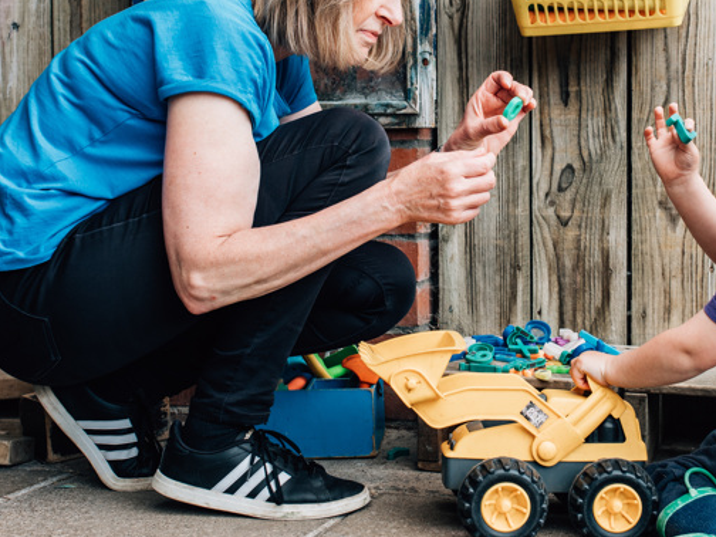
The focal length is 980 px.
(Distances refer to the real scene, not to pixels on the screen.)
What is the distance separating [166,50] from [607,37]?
1183 mm

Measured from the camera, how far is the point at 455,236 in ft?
8.32

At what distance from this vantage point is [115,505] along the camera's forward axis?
1.94 meters

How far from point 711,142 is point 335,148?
3.35 ft

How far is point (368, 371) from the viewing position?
7.47 ft

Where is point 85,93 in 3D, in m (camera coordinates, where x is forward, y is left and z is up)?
(1.80, 0.49, 0.32)

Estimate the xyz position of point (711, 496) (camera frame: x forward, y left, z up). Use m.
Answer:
(1.54, -0.56, -0.36)

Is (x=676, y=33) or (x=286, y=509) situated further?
(x=676, y=33)

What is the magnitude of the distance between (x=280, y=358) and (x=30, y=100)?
0.68 m

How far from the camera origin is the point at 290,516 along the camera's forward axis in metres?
1.82

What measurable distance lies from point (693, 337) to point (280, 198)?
0.77 meters

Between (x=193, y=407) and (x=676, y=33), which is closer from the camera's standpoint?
(x=193, y=407)

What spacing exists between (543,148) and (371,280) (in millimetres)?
675

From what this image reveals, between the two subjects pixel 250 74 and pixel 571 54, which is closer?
pixel 250 74

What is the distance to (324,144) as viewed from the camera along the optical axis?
1835 millimetres

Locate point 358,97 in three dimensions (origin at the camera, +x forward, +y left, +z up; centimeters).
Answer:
(249, 0, 44)

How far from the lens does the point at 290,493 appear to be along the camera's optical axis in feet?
6.00

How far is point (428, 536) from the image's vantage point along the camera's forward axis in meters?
1.72

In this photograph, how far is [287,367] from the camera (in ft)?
7.93

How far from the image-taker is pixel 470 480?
1.62 meters

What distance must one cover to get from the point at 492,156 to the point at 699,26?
957mm
